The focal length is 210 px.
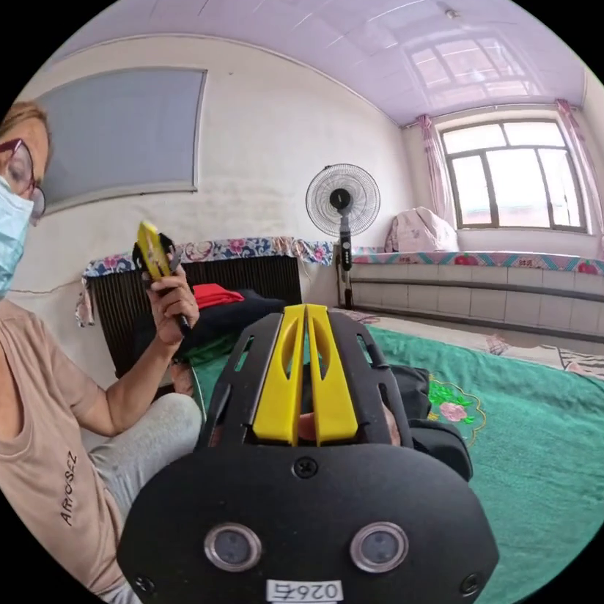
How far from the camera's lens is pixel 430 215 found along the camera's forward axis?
2346 millimetres

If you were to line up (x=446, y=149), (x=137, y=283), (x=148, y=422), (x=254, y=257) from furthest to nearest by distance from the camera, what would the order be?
(x=446, y=149) → (x=254, y=257) → (x=137, y=283) → (x=148, y=422)

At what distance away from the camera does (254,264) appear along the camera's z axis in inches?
60.75

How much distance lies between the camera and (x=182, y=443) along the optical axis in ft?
1.250

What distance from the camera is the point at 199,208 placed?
140.6cm

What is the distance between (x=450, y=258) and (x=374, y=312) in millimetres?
860

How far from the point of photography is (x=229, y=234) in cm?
155.5

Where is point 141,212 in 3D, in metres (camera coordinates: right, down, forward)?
(-1.174, -0.654, 1.164)

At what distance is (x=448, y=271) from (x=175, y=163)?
2232 mm

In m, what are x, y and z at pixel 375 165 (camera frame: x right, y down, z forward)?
(1.041, -2.004, 2.516)

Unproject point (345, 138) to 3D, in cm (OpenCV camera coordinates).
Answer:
(53.3, -213.4, 216.3)

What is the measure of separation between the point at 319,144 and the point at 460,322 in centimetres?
230.9

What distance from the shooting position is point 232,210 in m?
1.556

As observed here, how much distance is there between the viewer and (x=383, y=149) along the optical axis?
8.569 ft

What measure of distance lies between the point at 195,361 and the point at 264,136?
2010 millimetres

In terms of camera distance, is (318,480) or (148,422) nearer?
(318,480)

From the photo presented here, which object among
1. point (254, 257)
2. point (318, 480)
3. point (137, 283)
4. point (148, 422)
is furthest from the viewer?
point (254, 257)

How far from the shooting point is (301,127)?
1.810m

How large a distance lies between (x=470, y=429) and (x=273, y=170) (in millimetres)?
2174

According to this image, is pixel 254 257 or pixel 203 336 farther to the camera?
pixel 254 257

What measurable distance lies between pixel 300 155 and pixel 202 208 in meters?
1.164

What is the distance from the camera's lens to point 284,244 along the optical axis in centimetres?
166.5

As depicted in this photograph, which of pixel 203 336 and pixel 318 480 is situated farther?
pixel 203 336
